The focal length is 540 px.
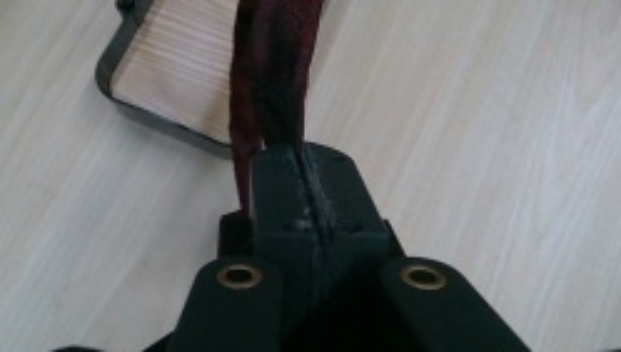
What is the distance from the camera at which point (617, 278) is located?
30.4 cm

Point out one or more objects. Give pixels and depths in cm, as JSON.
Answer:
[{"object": "strap", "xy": [278, 31], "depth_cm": 12.7}]

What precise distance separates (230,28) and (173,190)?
0.101 meters

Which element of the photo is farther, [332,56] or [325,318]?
[332,56]

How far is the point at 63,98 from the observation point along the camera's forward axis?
30.4 centimetres

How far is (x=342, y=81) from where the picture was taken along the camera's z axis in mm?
319

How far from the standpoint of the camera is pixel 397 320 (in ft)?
0.230

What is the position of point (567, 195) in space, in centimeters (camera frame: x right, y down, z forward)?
(13.9, 1.1, 31.3)

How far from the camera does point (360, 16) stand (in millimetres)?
332

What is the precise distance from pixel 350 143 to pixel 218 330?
252 millimetres

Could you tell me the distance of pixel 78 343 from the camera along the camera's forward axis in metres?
0.272

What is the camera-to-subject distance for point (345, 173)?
109 mm

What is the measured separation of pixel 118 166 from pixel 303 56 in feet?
0.656

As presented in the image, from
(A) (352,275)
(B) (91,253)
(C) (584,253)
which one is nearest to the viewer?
(A) (352,275)

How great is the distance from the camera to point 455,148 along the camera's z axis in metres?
0.315

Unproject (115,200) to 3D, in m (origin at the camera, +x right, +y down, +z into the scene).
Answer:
(-0.108, 0.014, 0.291)

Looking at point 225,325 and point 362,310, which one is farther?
point 362,310

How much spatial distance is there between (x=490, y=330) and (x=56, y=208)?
274mm
